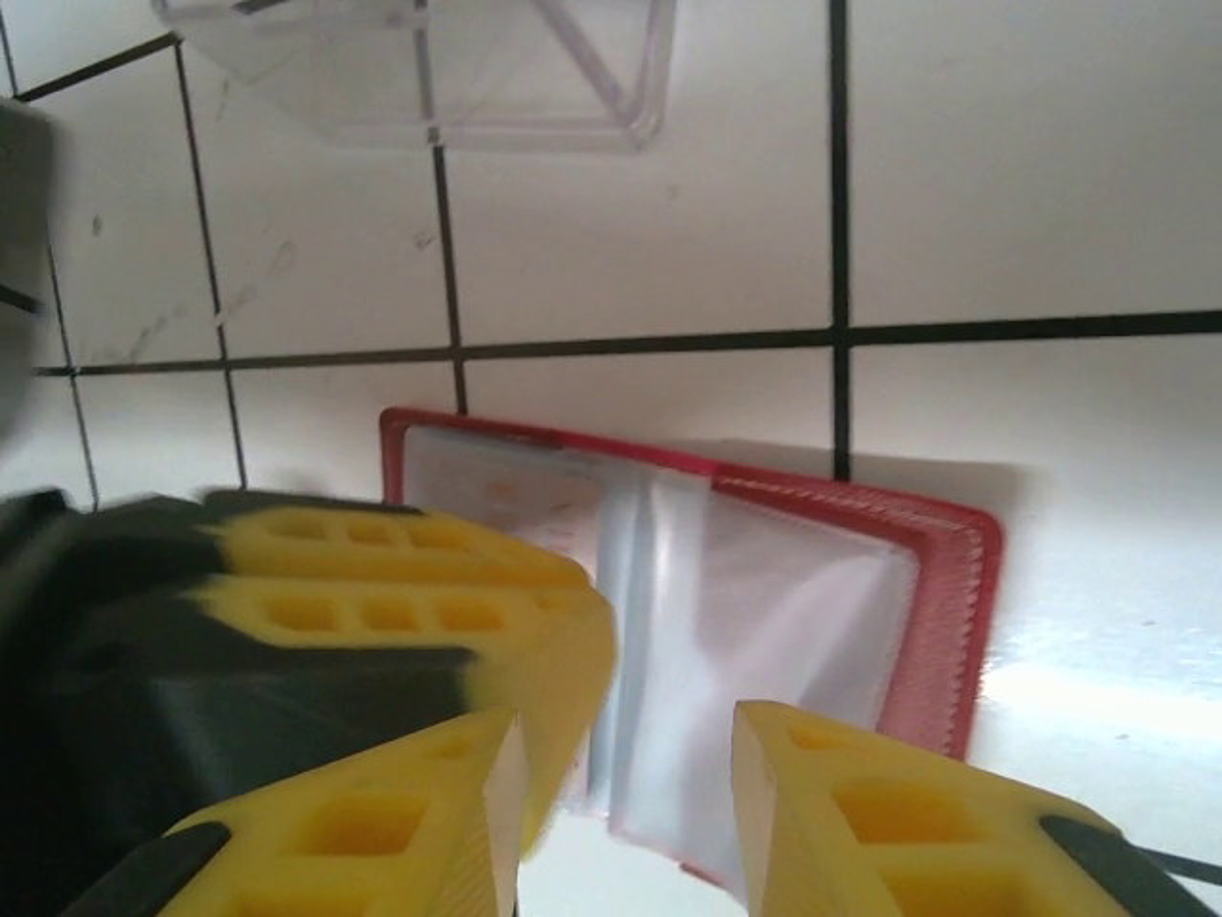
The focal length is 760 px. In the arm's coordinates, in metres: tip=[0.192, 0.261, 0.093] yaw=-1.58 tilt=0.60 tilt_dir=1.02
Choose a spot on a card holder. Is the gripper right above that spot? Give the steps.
Card holder: at (936, 593)
Spot straight below the gripper: (811, 570)
Gap right in the picture ≈ 0.025 m
Gap up in the picture ≈ -0.001 m
Picture right, in the arm's axes = (cos(yaw), sin(yaw)) = (cos(-1.58), sin(-1.58)) = (-0.009, -1.000)
Picture up, in the arm's axes = (-sin(yaw), cos(yaw)) = (1.000, -0.009)
Move = gap right · picture right + gap up · picture up = 0.025 · (-0.009, -1.000) + (-0.001) · (1.000, -0.009) = (-0.001, -0.025) m
Goal = tip + move = (0.192, 0.261) + (-0.001, -0.025) = (0.191, 0.236) m
Length of the move = √((-0.001)² + (-0.025)²) = 0.025 m
Lined up (within 0.02 m)? 0.025 ≥ 0.02, so no
